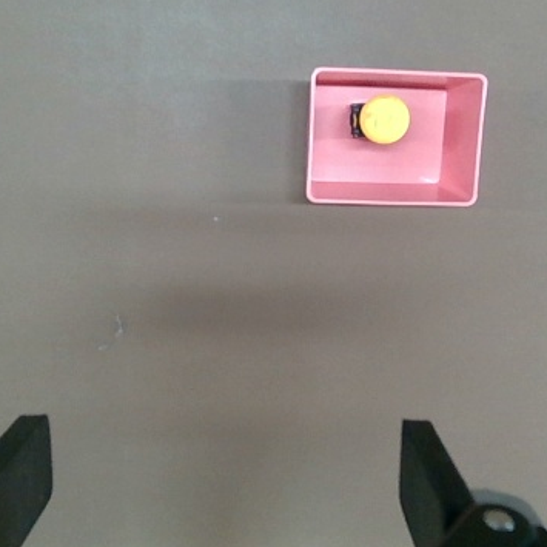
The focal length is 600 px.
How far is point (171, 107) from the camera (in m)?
0.54
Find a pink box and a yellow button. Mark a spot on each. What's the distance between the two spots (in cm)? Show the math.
Pink box: pixel (429, 168), depth ≈ 56.1 cm
Yellow button: pixel (384, 116), depth ≈ 46.9 cm
Difference in the image plane ≈ 6.8 cm
Depth difference = 56.1 - 46.9 = 9.2 cm
Straight-line distance = √(difference in the image plane² + depth difference²) = √(6.8² + 9.2²) = 11.4 cm
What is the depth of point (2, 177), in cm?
54.0
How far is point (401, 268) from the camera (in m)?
0.58
